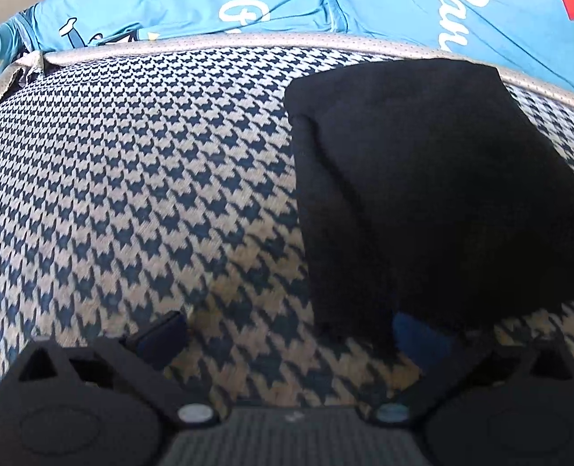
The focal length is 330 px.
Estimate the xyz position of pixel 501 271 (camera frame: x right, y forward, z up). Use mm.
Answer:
(108, 142, -19)

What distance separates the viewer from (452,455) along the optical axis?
44mm

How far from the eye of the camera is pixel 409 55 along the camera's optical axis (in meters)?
0.342

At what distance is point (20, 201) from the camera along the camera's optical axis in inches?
9.46

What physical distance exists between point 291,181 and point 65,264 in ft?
0.540

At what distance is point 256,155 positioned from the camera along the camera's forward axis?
0.801 feet

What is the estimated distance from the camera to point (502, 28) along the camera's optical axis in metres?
0.299

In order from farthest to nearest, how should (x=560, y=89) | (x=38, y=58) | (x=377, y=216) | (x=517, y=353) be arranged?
(x=38, y=58) → (x=560, y=89) → (x=377, y=216) → (x=517, y=353)

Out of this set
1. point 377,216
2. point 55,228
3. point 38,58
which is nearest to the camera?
point 377,216

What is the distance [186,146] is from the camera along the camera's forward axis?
0.856ft

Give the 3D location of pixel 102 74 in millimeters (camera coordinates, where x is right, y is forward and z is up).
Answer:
(-281, 410, 241)

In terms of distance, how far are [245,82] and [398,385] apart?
12.02 inches

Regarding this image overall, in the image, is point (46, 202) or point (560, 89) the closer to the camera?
point (46, 202)

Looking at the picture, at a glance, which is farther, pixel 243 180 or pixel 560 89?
pixel 560 89

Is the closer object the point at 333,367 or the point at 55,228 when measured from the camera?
the point at 333,367

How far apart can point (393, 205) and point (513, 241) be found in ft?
0.232

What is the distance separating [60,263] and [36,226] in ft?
0.204

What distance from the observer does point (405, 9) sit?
33.3 cm

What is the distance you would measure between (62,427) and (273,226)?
0.526 ft

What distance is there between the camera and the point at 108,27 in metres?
0.457

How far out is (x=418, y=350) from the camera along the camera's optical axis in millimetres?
109

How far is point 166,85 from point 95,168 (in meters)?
0.144

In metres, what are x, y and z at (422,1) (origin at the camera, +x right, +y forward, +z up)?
(0.168, 0.320, 0.293)
